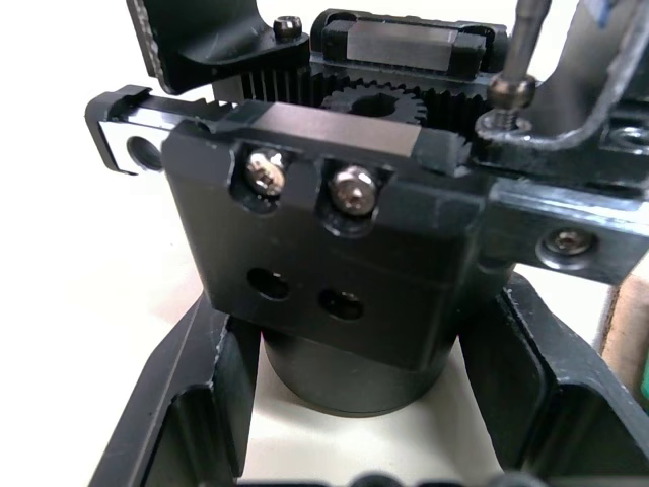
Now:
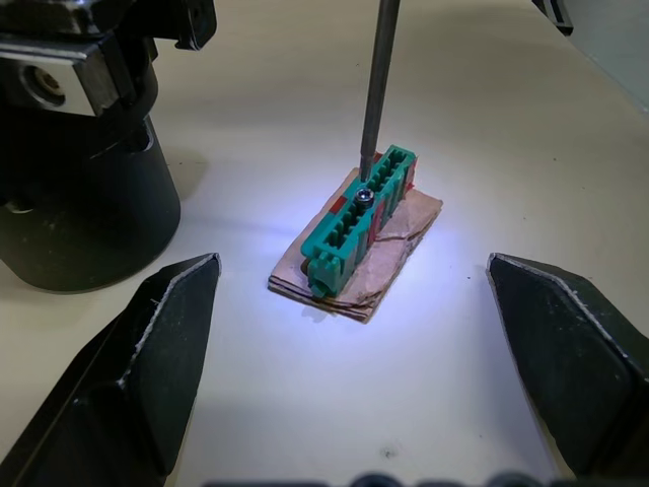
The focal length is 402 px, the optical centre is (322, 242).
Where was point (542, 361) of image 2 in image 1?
on the gripper
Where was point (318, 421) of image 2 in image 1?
out of view
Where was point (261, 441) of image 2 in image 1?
out of view
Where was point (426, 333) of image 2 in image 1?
out of view
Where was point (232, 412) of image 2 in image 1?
out of view
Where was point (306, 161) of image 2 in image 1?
hidden
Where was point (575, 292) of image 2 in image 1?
on the gripper
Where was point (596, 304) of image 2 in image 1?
on the gripper
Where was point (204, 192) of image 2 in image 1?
hidden
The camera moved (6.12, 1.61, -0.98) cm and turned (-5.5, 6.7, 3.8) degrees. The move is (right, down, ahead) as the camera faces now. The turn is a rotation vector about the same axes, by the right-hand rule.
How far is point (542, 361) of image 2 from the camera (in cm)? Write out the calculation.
Same point in image 1: it moves with the camera, so can't triangulate
Estimated depth ≈ 7.7 cm
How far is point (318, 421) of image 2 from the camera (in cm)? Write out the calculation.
Same point in image 1: out of view, so can't triangulate
Estimated depth ≈ 8.3 cm
